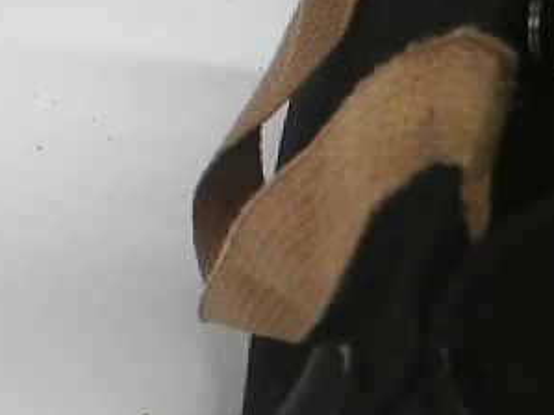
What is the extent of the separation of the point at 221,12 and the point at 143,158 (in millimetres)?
77

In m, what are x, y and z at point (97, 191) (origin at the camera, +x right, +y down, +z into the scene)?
(-0.059, -0.005, 0.309)

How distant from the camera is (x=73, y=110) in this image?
1.101 ft

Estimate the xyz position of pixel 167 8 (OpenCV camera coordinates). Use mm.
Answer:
(-43, -79, 364)

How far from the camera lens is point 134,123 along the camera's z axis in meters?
0.327

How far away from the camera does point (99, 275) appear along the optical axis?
0.286 metres

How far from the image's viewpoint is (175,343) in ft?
0.878

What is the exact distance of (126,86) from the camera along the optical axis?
339mm

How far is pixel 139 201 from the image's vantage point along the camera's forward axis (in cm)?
30.4

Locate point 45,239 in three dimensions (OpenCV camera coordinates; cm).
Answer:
(-7.2, 1.0, 29.8)

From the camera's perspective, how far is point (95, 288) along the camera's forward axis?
28.3cm

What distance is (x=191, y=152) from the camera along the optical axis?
31.5 centimetres

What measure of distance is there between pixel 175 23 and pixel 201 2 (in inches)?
0.55

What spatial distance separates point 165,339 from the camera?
0.880 feet

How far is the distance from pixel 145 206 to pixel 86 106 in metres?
0.056
